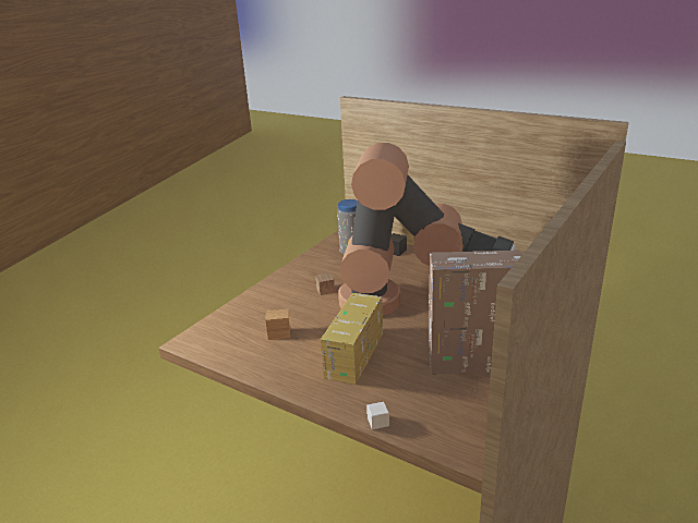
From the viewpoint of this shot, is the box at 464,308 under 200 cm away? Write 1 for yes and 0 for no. 1
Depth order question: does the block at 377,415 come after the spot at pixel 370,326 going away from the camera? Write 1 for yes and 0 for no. 0
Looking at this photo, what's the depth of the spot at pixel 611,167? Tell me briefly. Its depth is about 112.5 cm.
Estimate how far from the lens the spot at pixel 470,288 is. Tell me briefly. Looks like 102.2 cm.
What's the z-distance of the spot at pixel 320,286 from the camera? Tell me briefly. Around 138.0 cm.
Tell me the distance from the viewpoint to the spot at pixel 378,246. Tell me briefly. Roughly 124.4 cm.
